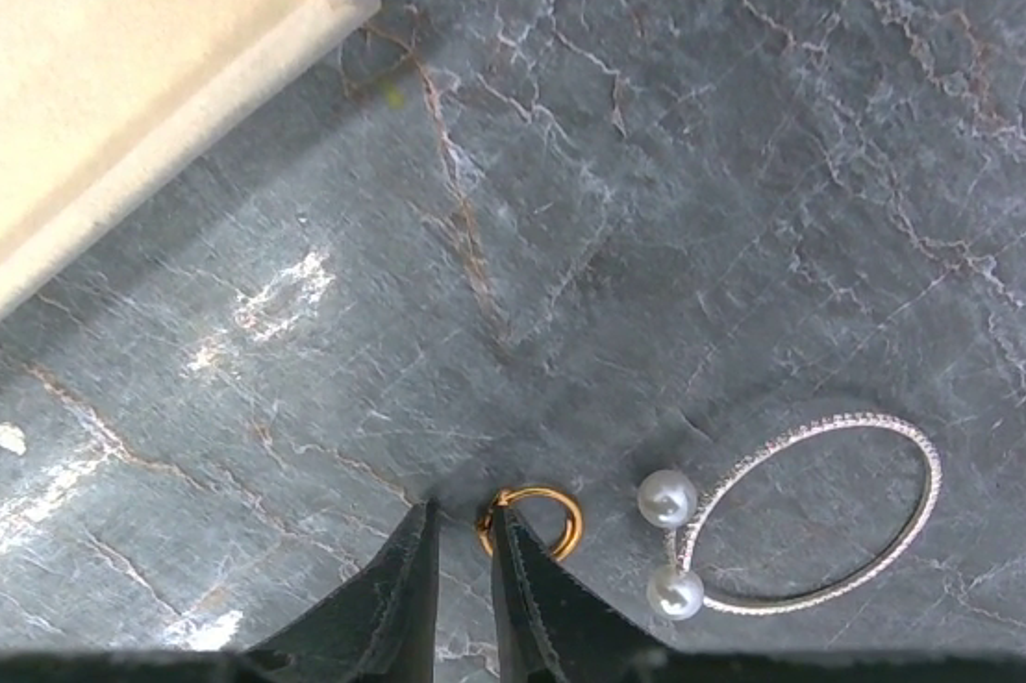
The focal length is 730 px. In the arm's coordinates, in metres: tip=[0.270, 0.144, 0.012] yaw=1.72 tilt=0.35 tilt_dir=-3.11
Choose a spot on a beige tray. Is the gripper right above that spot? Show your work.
Beige tray: at (47, 100)
Where the gripper would land: (464, 512)
Offset right in the image ≈ -0.060 m
Offset up in the image ≈ 0.081 m
Image right, in the arm's axes = (cos(yaw), sin(yaw)) = (cos(1.72), sin(1.72)) = (-0.149, 0.989)
Image up, in the arm's axes = (-sin(yaw), cos(yaw)) = (-0.989, -0.149)
Move = offset right × image right + offset up × image up = -0.060 × (-0.149, 0.989) + 0.081 × (-0.989, -0.149) = (-0.071, -0.071) m
New position = tip + move = (0.270, 0.144) + (-0.071, -0.071) = (0.199, 0.073) m
Length of the move = √((-0.071)² + (-0.071)²) = 0.100 m
Lined up (within 0.02 m)? 0.100 ≥ 0.02, so no
